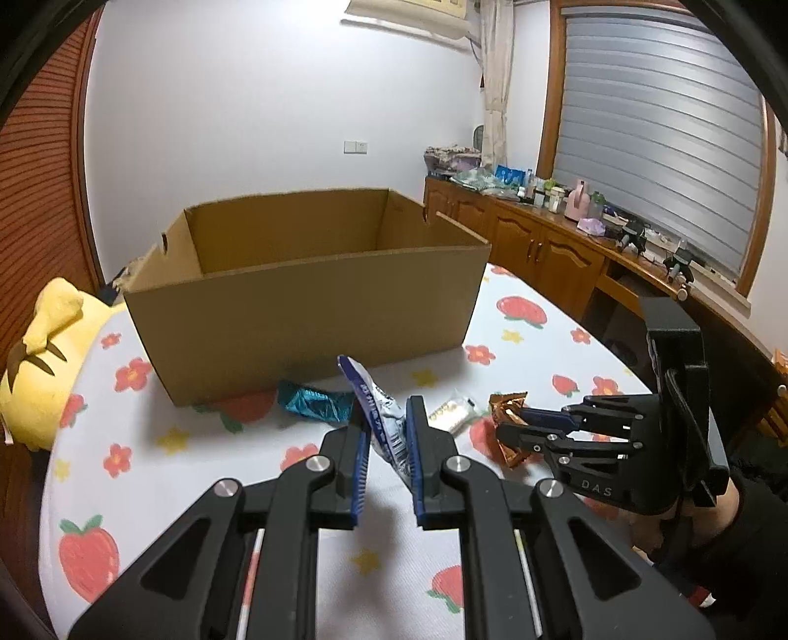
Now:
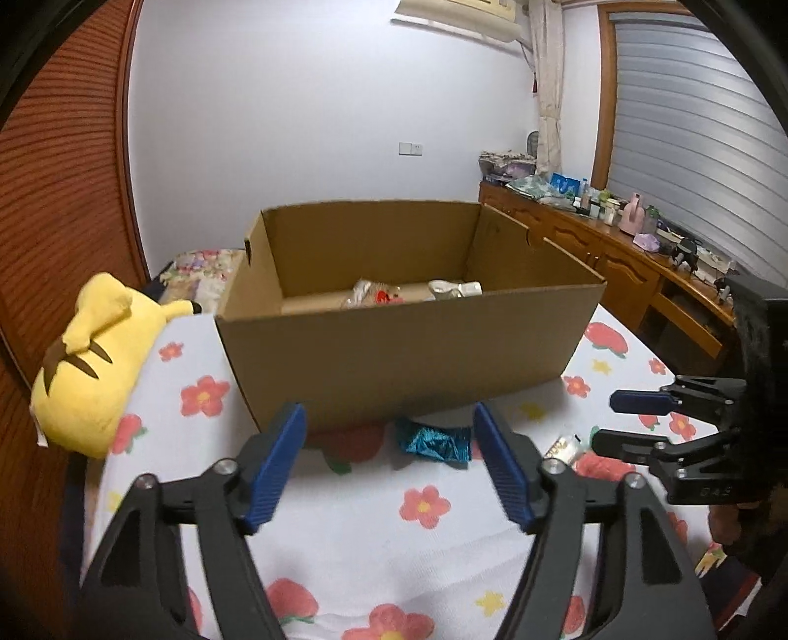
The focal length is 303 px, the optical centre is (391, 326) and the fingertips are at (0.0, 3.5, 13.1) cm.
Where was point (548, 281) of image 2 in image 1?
[424, 246]
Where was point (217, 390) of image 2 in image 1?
[144, 368]
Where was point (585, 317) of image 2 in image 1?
[474, 281]
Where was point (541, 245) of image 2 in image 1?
[435, 220]
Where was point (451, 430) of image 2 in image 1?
[335, 393]
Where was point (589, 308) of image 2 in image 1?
[475, 272]
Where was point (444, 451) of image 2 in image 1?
[325, 411]
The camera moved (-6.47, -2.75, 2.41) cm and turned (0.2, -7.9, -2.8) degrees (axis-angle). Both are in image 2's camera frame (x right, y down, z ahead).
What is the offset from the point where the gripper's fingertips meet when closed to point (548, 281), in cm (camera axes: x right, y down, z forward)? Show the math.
In image 1: (424, 246)
Lens distortion: too large to triangulate
Estimated depth ≈ 29.3 cm
Right of the camera ≈ 16.9 cm
Down from the camera ≈ -4.8 cm
From the fingertips = (right, down, depth) - fingertips = (16.9, -4.8, 29.3) - (0.0, 3.5, 13.1) = (16.9, -8.3, 16.2) cm
Between the fingers? no
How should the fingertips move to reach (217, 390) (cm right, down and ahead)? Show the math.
In image 1: (144, 368)
Lens distortion: significant, but it mostly cancels in the depth
With the camera's turn undone = (144, 368) rotated by (-0.2, 7.9, 2.8) degrees = (205, 355)
Disparity in y = 355 - 390 = -35 px
Pixels from centre = 355 - 326 = 29 px
Depth = (focal length · move down - pixels from centre · move ahead) / disparity = (303 · (-2.75) - 29 · 2.41) / (-35) = (-833.25 - 69.89) / (-35) = -903.14 / (-35) = 25.8 cm
Right of the camera ≈ -17.1 cm
Down from the camera ≈ 6.3 cm
From the fingertips = (right, down, depth) - fingertips = (-17.1, 6.3, 25.8) - (0.0, 3.5, 13.1) = (-17.1, 2.8, 12.7) cm
Between the fingers? no
